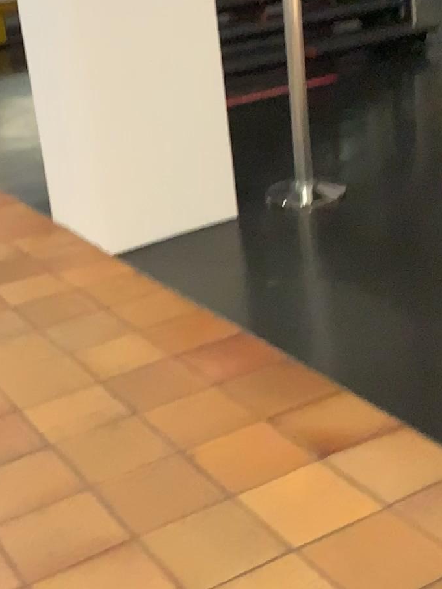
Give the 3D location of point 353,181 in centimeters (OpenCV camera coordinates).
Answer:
(53, -45, 410)

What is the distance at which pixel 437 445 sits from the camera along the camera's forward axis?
252 centimetres

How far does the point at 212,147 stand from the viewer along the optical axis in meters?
4.12

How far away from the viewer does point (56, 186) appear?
14.0 feet

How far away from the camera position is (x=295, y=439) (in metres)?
2.61

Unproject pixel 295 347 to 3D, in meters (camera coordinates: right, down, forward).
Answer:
(0.22, 0.15, 3.10)

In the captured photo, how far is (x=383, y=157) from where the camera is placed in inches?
170

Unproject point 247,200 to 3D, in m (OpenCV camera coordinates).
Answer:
(0.10, -0.37, 4.10)

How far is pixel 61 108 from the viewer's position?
13.1 feet

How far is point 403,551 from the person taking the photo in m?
2.16

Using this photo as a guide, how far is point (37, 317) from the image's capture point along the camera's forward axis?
3.44 metres

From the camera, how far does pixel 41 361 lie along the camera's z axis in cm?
315
